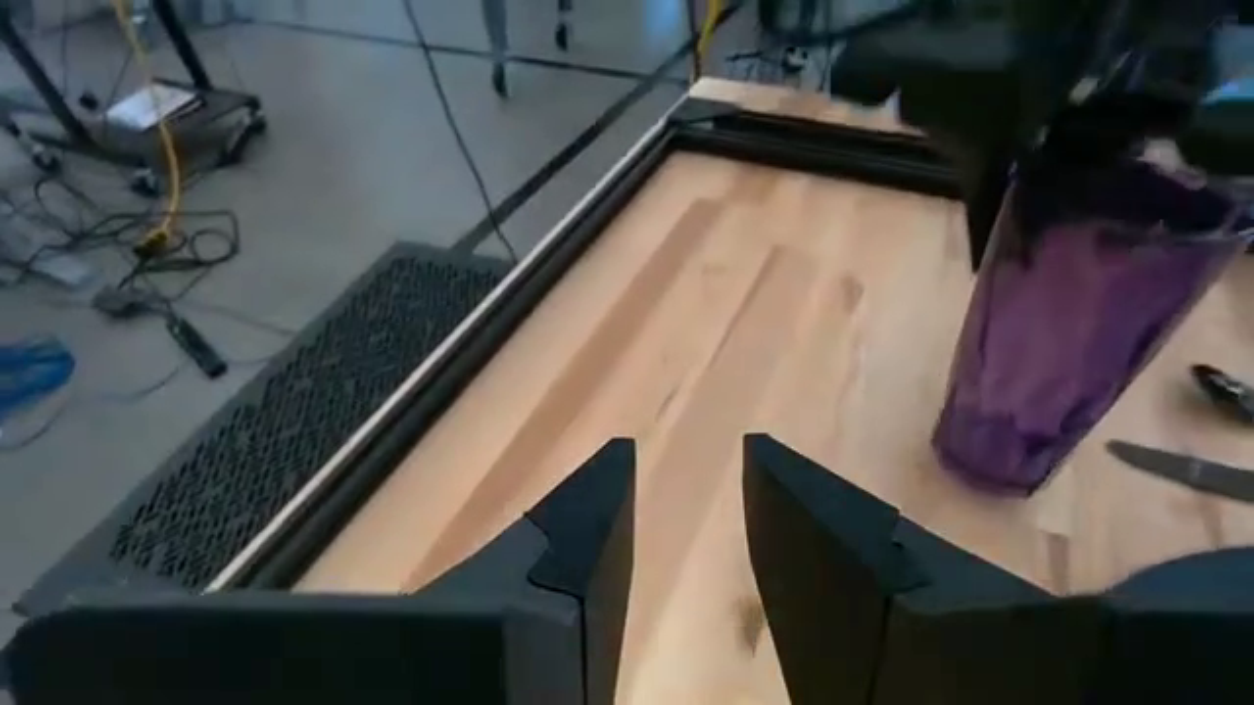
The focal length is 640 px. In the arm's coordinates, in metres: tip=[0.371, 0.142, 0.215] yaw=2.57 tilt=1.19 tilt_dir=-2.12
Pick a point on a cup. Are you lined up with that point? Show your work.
Cup: pixel (1068, 312)
Going straight down, the gripper lands: below the image
Gap right in the image ≈ 0.167 m
Gap up in the image ≈ 0.138 m
Image right, in the arm's axes = (cos(yaw), sin(yaw)) = (cos(2.57), sin(2.57)) = (-0.841, 0.541)
Image up, in the arm's axes = (-sin(yaw), cos(yaw)) = (-0.541, -0.841)
Move = gap right × image right + gap up × image up = 0.167 × (-0.841, 0.541) + 0.138 × (-0.541, -0.841) = (-0.215, -0.026) m
New position = tip + move = (0.371, 0.142) + (-0.215, -0.026) = (0.156, 0.116) m
Length of the move = √((-0.215)² + (-0.026)²) = 0.217 m
Lined up (within 0.02 m)? 0.217 ≥ 0.02, so no
